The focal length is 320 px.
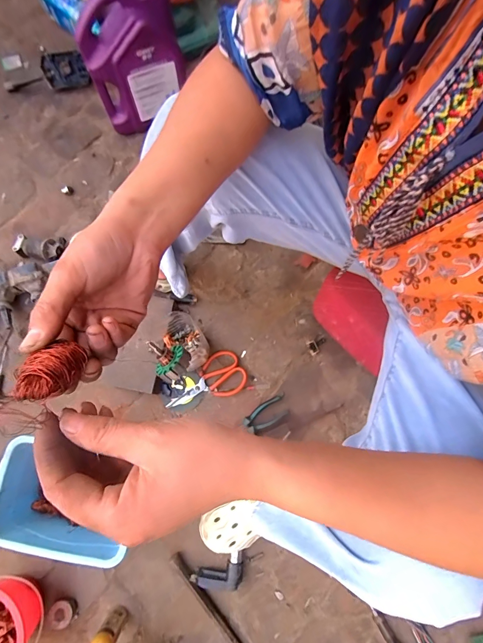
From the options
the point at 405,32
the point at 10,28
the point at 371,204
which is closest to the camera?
the point at 405,32

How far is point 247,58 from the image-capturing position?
28.7 centimetres

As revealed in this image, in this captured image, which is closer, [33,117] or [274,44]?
[274,44]

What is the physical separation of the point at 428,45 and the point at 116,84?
80.6 cm

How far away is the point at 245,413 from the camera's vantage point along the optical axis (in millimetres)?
751

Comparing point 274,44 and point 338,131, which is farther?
point 338,131

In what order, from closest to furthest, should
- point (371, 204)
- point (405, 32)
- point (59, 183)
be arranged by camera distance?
point (405, 32) < point (371, 204) < point (59, 183)

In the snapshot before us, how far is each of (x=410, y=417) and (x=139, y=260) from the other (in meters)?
0.312

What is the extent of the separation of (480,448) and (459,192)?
22.2 cm

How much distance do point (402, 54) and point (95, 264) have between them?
0.838 feet

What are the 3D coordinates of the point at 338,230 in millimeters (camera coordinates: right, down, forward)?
(136, -126, 469)

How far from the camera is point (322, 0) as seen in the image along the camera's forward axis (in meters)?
0.230

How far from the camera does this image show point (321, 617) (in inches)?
25.53

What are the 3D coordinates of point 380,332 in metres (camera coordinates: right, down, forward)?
(0.248, 0.023, 0.588)

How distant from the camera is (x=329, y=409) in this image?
763 mm

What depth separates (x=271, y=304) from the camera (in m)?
0.827

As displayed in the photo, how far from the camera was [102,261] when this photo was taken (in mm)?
228

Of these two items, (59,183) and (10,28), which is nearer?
(59,183)

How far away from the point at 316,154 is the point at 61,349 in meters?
0.373

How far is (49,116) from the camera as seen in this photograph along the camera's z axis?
91.2cm

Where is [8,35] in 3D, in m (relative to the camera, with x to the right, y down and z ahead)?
(-0.674, -0.820, 0.952)

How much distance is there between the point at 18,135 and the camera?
35.24 inches

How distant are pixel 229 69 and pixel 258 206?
0.149 metres
